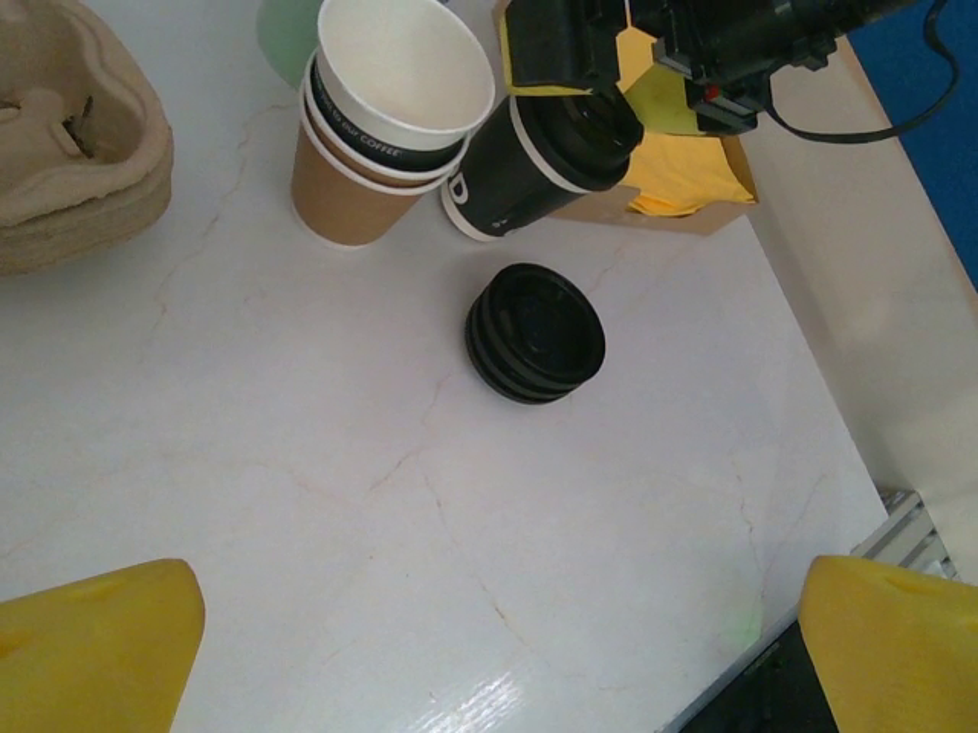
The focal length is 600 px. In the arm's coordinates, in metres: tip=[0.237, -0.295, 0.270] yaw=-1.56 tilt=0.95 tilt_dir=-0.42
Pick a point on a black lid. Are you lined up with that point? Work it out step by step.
Black lid: at (535, 335)
Spot straight below the gripper: (244, 604)
Gap right in the image ≈ 0.152 m
Gap up in the image ≈ 0.164 m
Image right, in the arm's axes = (cos(yaw), sin(yaw)) = (cos(-1.56), sin(-1.56)) = (0.011, -1.000)
Image up, in the arm's axes = (-sin(yaw), cos(yaw)) = (1.000, 0.011)
Move = gap right × image right + gap up × image up = 0.152 × (0.011, -1.000) + 0.164 × (1.000, 0.011) = (0.166, -0.150) m
Goal = tip + move = (0.237, -0.295) + (0.166, -0.150) = (0.403, -0.445) m
Length of the move = √(0.166² + (-0.150)²) = 0.224 m
Lined up (within 0.02 m)? 0.224 ≥ 0.02, so no
